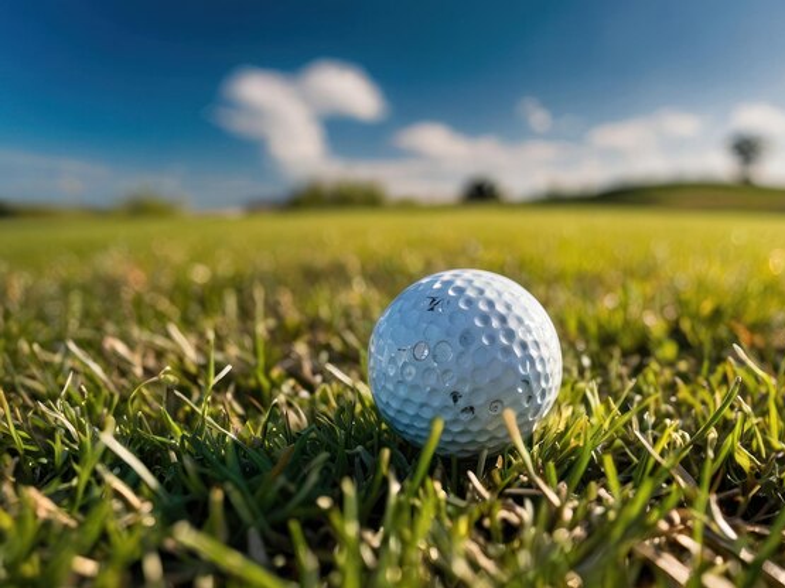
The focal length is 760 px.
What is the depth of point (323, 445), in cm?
16.9
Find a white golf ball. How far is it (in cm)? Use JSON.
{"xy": [464, 361], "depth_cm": 16.9}
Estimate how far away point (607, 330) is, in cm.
18.7
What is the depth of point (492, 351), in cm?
16.9
